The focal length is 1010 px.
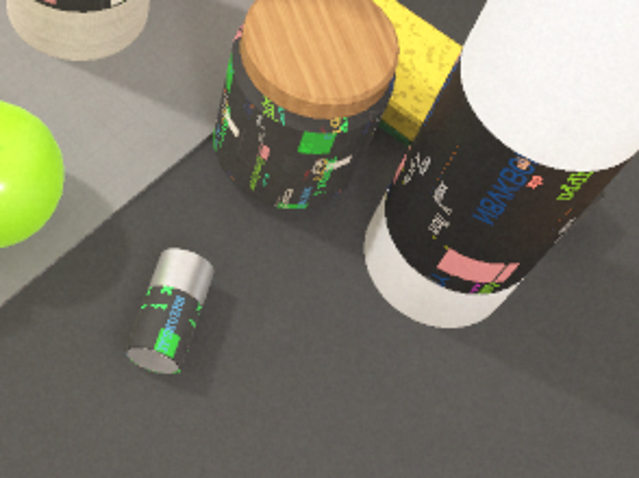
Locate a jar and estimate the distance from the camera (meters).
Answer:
[305, 92], 0.424 meters

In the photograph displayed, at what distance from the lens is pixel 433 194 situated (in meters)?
0.42

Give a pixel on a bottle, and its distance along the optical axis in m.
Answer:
(590, 40), 0.322 m

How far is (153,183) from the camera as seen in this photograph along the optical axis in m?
0.50

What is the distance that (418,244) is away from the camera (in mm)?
449

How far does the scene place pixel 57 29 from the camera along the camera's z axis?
49.8cm

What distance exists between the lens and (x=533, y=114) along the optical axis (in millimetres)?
348

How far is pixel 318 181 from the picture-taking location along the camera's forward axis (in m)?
0.48
